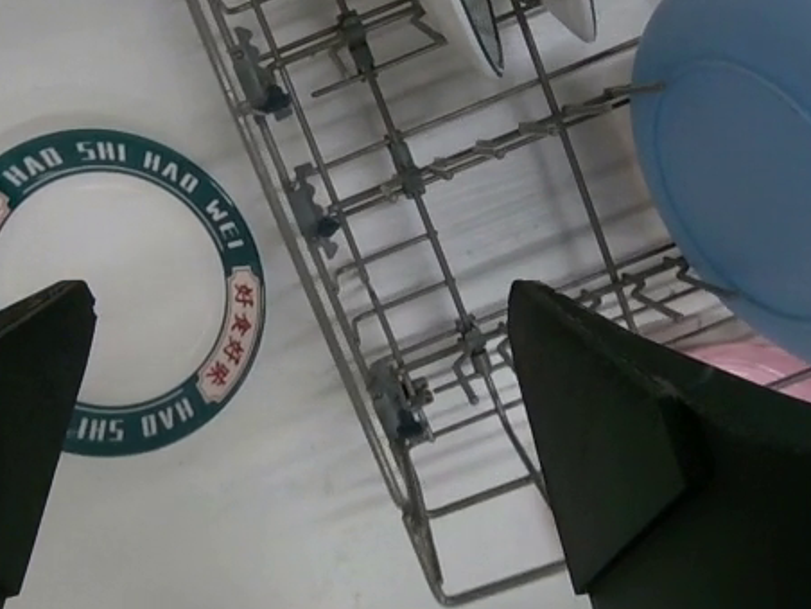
Q1. If the image were flipped top to bottom before planning, on which side, left or right, would the blue plate at (767,132) appear?
A: left B: right
A1. B

Q2. Would cropping away the right half of the photo leave the blue plate at (767,132) in it?
A: no B: yes
A2. A

